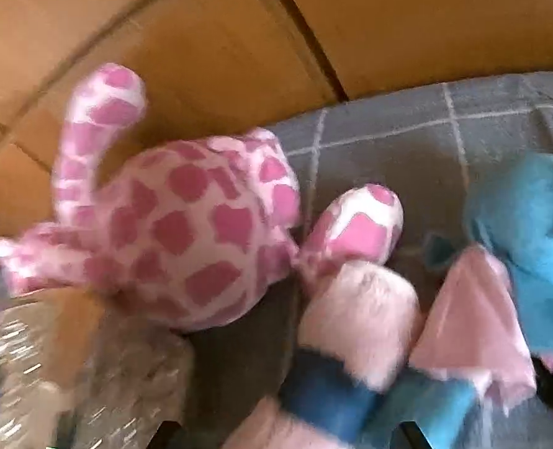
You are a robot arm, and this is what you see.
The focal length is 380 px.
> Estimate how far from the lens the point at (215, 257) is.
Close to 5.9in.
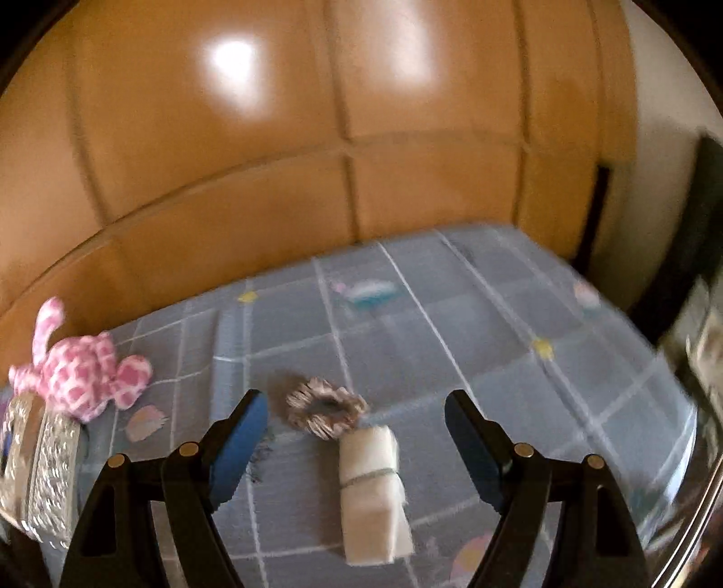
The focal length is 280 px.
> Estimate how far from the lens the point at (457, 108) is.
Close to 13.7in.
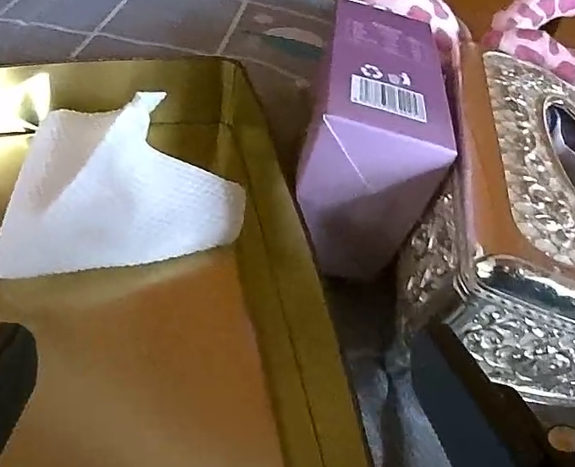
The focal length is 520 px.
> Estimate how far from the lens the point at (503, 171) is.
Close to 7.9in.
